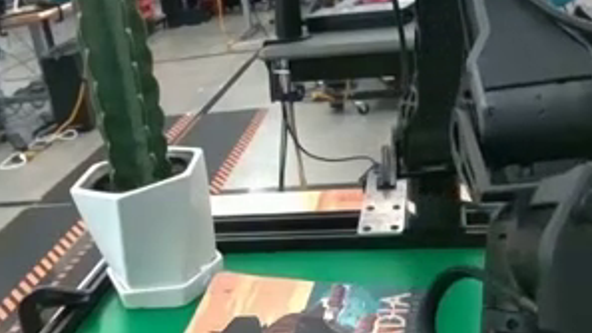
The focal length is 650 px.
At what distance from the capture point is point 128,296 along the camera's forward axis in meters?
0.652

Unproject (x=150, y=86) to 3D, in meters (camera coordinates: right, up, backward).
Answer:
(-0.146, 0.079, -0.640)

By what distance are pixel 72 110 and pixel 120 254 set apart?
4.116 metres

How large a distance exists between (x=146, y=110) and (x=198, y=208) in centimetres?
11.2

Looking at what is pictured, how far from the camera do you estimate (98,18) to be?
1.960ft

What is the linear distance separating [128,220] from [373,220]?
28.5cm

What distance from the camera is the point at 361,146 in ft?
10.845

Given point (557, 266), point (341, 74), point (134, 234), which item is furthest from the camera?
point (341, 74)

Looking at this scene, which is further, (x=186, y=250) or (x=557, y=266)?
(x=186, y=250)

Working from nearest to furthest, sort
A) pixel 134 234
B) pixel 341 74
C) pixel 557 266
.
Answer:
pixel 557 266 → pixel 134 234 → pixel 341 74

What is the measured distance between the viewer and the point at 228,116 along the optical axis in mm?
3994

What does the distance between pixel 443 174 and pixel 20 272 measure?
7.703 ft

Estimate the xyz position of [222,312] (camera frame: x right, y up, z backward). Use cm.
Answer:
(-7.3, -14.2, -61.9)

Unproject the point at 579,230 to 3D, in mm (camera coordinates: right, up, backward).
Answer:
(102, -24, -247)

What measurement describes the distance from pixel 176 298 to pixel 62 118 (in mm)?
4151

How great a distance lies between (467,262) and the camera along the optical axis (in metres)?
0.677

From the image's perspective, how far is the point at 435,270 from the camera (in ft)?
2.195

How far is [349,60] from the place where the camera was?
106.9 cm

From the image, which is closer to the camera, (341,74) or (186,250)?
(186,250)

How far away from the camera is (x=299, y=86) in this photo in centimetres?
120.1

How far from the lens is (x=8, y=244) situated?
2.866m

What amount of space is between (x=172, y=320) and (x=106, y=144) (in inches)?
7.39

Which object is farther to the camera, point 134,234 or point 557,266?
point 134,234
